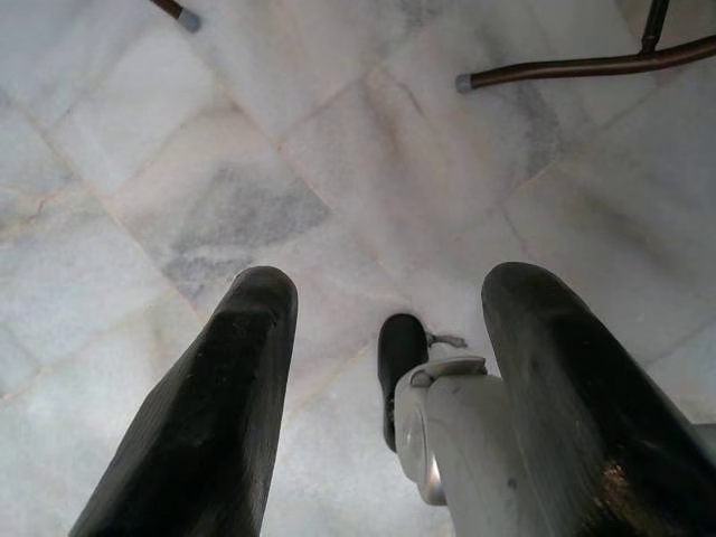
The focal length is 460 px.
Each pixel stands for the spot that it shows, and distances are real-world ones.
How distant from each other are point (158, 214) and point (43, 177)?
0.18 metres

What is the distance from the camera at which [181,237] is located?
0.68 meters

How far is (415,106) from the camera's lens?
2.233 ft

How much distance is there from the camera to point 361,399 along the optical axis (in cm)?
66.0

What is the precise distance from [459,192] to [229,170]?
1.103 feet

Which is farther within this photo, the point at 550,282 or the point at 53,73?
the point at 53,73

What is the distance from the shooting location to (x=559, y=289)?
0.09m

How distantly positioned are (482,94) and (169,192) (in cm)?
48.3

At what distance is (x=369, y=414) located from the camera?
659mm

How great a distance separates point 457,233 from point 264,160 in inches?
11.79

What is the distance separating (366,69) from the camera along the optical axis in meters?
0.69

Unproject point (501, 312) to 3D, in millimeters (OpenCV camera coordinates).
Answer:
(29, 9, 93)

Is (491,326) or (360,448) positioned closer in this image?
(491,326)

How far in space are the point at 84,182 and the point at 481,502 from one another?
2.341ft

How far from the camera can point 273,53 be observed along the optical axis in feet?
2.26

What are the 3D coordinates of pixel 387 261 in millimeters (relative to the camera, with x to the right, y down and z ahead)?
(41, -8, 668)

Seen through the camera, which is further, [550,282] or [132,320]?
[132,320]

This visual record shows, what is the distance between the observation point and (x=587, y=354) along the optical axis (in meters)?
0.07

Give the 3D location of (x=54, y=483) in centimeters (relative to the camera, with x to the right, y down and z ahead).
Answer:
(-44.5, 31.8, 68.1)

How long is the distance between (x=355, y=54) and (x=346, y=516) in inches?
26.39

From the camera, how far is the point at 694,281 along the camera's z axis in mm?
663
